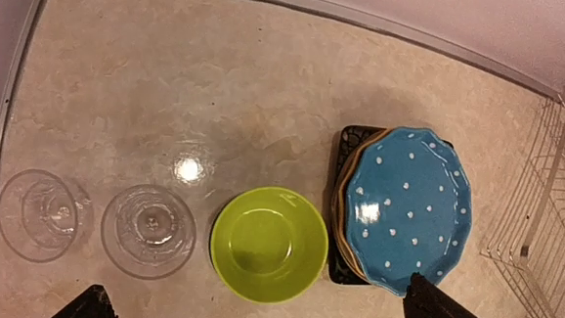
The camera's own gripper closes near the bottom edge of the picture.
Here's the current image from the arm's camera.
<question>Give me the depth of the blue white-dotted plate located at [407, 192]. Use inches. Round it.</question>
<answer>Close to 15 inches.</answer>
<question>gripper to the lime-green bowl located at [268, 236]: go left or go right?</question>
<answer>Pretty sure it's right.</answer>
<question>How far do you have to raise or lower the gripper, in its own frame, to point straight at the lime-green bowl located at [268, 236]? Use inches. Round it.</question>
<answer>You'd move 6 inches down.</answer>
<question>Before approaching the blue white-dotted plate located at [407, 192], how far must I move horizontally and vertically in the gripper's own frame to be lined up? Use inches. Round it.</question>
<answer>Move 7 inches right and 5 inches down.</answer>
